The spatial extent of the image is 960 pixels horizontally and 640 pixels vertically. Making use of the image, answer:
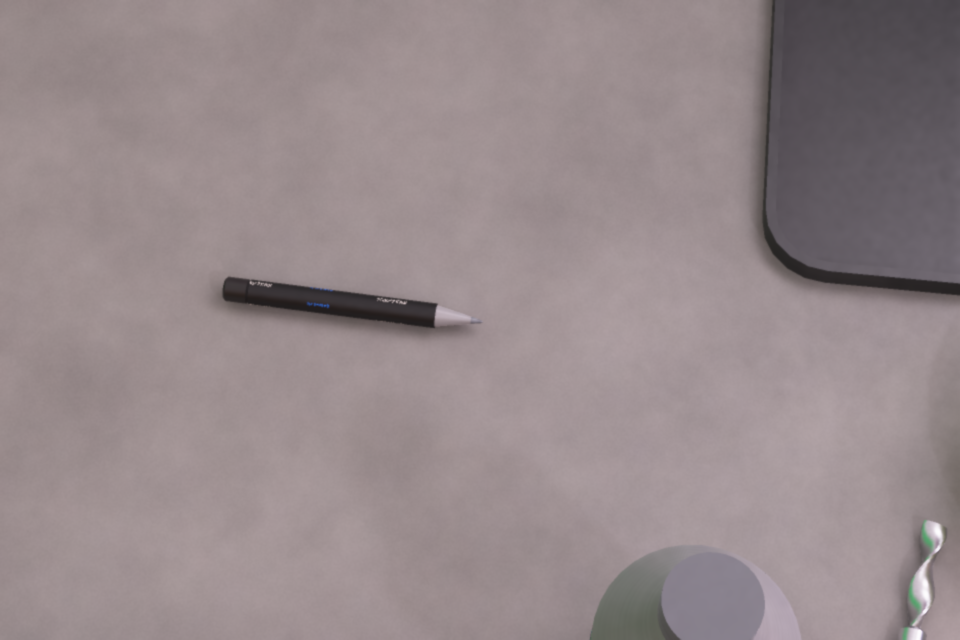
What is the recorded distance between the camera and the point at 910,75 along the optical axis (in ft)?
2.606

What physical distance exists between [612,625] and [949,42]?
34.7cm

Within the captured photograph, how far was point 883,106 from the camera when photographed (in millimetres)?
788

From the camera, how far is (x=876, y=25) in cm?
80.5

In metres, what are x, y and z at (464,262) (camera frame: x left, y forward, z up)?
(0.006, 0.759, 0.023)

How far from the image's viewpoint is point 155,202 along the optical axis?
771mm

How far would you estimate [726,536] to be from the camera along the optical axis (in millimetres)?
709

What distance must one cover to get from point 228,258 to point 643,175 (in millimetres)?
174

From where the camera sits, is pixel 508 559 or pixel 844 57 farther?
pixel 844 57

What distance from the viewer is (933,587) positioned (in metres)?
0.695

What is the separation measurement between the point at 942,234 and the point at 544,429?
0.600 ft

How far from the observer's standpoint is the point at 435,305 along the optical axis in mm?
740

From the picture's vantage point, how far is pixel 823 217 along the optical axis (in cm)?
76.5

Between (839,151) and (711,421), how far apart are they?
0.438ft

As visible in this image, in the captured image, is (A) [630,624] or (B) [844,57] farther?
(B) [844,57]

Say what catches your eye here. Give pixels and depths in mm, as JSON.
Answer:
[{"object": "pen", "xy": [341, 303], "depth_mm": 740}]

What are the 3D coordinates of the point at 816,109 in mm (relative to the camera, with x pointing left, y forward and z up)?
(-141, 787, 88)

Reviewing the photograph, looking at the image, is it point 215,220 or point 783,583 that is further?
point 215,220
